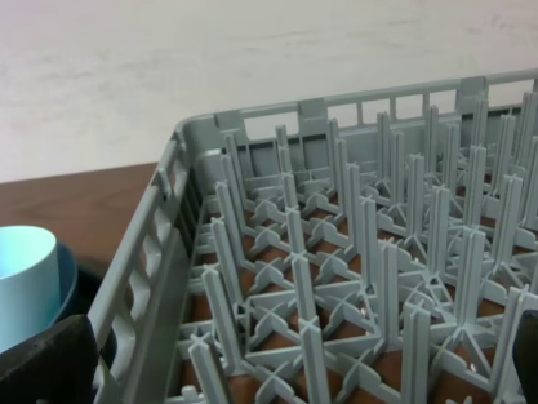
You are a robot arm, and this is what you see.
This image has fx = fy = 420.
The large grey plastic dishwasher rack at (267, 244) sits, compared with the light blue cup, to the right in the photo.
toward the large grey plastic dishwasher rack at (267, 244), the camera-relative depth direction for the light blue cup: farther
